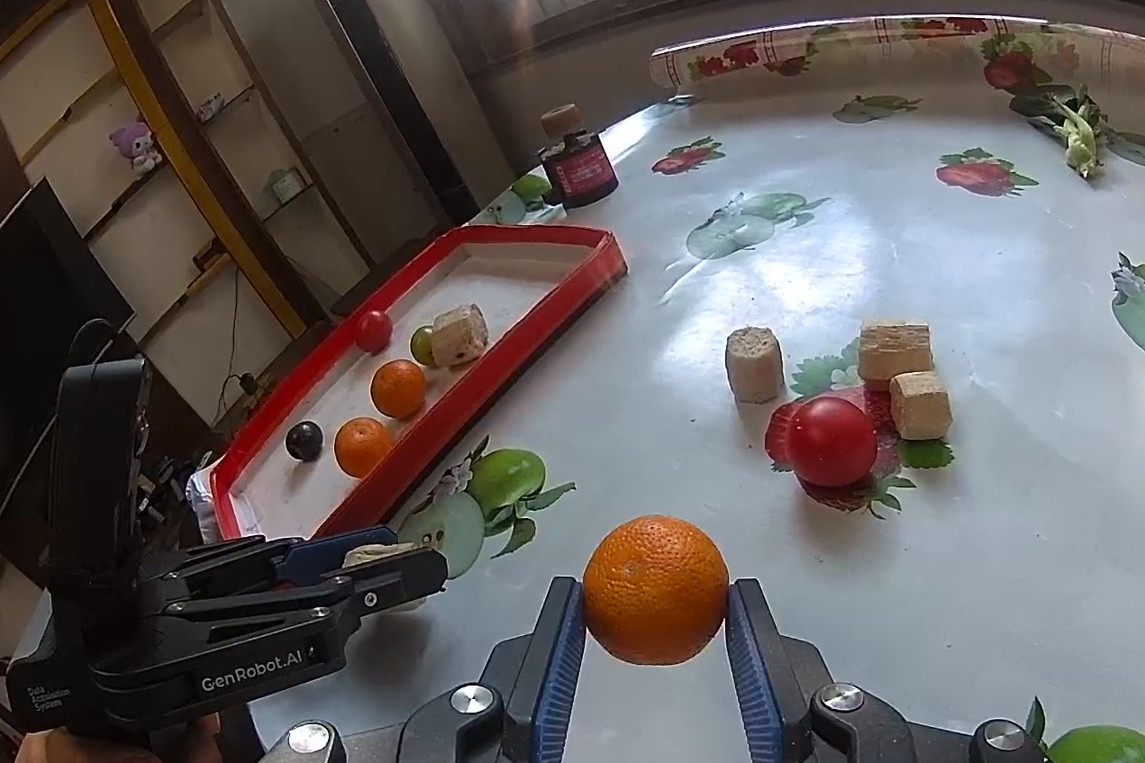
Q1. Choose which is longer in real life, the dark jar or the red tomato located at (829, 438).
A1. dark jar

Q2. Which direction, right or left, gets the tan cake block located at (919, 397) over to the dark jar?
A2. left

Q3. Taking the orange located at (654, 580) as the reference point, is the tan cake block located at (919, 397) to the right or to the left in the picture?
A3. right

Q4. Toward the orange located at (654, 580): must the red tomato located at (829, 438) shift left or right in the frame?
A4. left

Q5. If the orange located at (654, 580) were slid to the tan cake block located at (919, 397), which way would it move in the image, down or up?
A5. up

